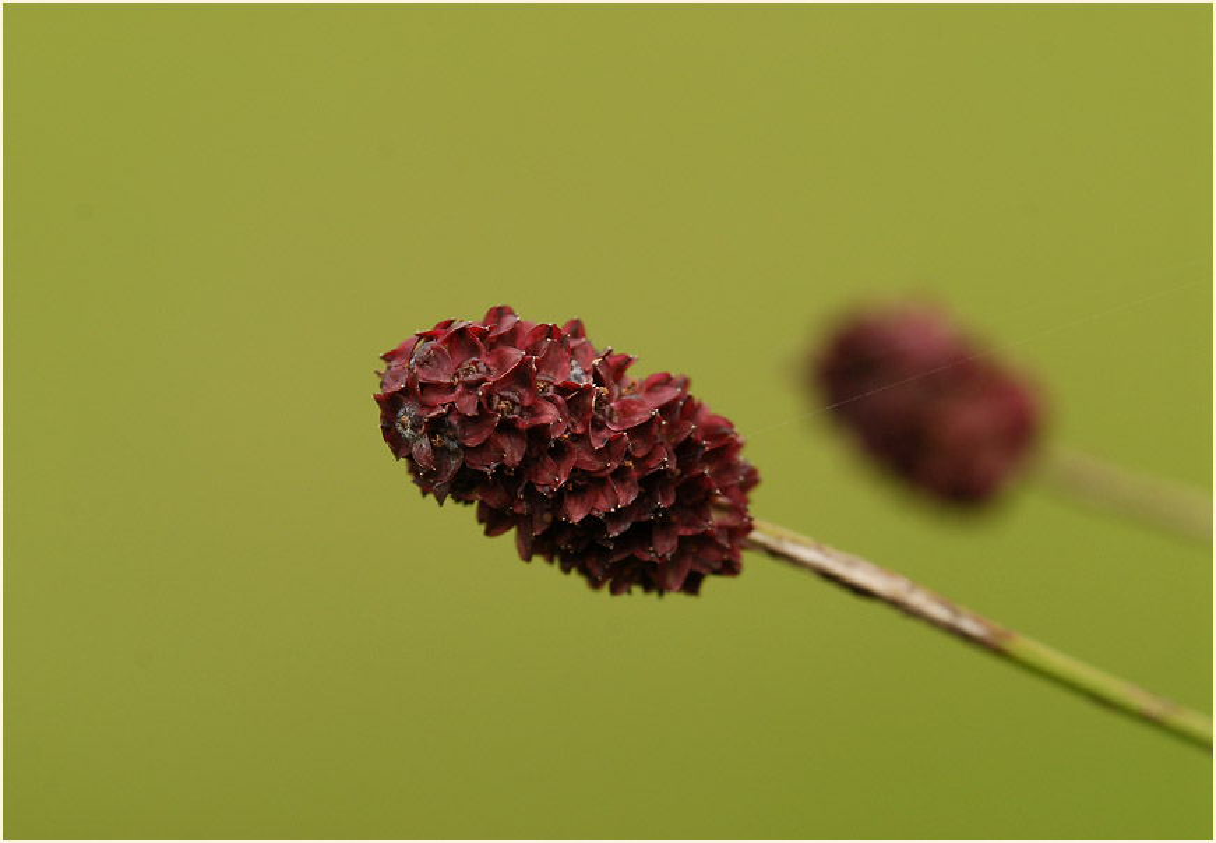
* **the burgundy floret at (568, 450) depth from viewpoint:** 90 mm
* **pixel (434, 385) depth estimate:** 90 mm
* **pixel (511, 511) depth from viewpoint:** 90 mm
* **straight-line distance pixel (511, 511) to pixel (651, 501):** 7 mm
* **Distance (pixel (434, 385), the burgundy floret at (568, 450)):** 7 mm
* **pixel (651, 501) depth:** 92 mm
